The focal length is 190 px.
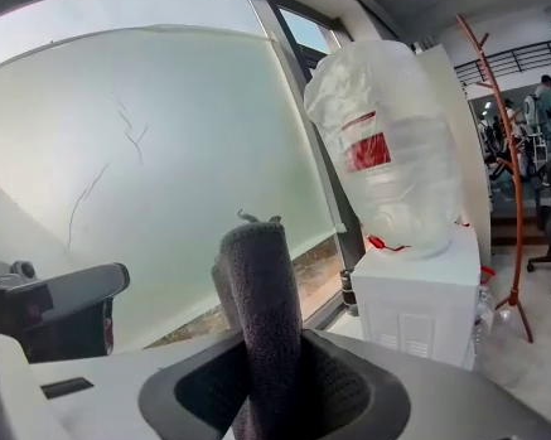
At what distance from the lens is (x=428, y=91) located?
0.899 feet

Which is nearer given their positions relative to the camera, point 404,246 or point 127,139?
point 404,246

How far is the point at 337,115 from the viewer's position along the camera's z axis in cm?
37.9

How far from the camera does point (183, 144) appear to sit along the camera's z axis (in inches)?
25.69

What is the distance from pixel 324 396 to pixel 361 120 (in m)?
0.41

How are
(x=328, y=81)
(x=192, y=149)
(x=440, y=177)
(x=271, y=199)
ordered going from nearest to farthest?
(x=440, y=177) → (x=328, y=81) → (x=192, y=149) → (x=271, y=199)

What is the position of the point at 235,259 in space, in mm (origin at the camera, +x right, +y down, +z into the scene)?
(-19, 18, 86)

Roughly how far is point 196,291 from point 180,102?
0.72 m

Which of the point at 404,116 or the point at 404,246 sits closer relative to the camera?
the point at 404,116

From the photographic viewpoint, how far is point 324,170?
39.51 inches

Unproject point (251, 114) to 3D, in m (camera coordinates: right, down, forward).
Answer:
(-0.110, -0.494, 0.838)

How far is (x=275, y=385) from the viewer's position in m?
0.07

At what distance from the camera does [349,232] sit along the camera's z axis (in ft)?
3.34

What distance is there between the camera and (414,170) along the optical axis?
11.95 inches

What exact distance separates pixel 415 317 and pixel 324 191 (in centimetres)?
80.7

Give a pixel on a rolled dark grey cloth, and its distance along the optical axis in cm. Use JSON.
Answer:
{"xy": [257, 300], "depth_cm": 8.1}

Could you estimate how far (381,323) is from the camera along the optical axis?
40.1 cm

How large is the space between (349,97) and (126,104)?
73.2cm
